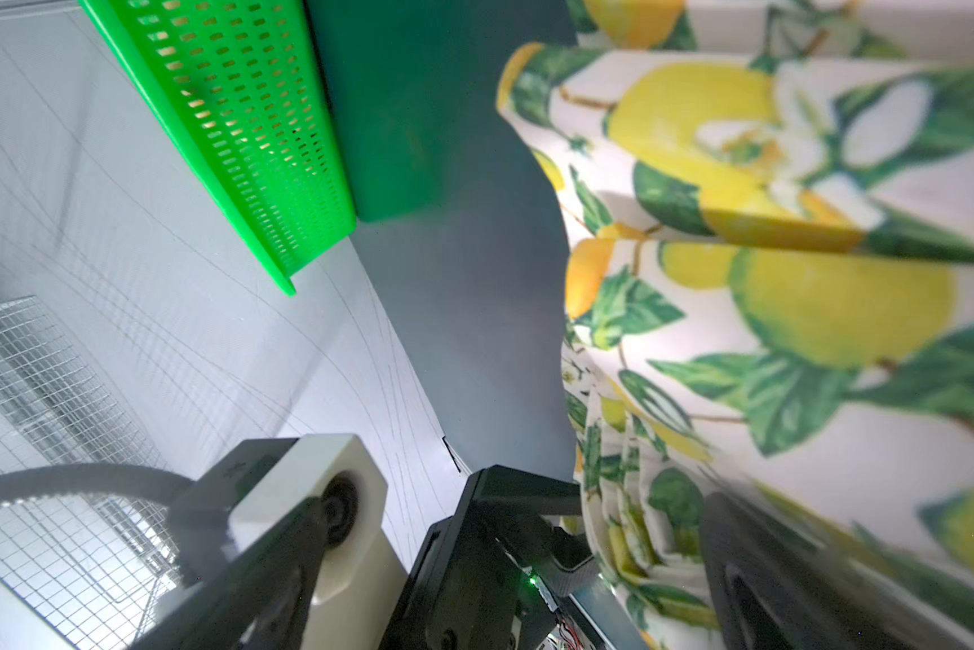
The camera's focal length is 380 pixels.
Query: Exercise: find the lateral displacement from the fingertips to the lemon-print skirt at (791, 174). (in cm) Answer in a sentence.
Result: Centering the tool tip on the lemon-print skirt at (791, 174) calls for a sideways translation of 3.8 cm right.
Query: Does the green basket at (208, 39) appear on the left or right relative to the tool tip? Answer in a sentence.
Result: To reach the green basket at (208, 39), the hand has to go left.
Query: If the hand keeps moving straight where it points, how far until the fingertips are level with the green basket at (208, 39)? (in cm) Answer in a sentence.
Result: Projected onto the approach axis, the distance from the fingertips to the green basket at (208, 39) comes to 18.3 cm.
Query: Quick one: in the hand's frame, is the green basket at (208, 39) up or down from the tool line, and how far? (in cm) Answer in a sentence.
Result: For the arm to point straight at the green basket at (208, 39), its up/down shift in the tool frame is 11.4 cm up.
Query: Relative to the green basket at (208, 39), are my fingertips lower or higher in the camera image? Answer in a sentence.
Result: The fingertips are lower in the camera image.
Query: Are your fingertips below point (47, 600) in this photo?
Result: No.
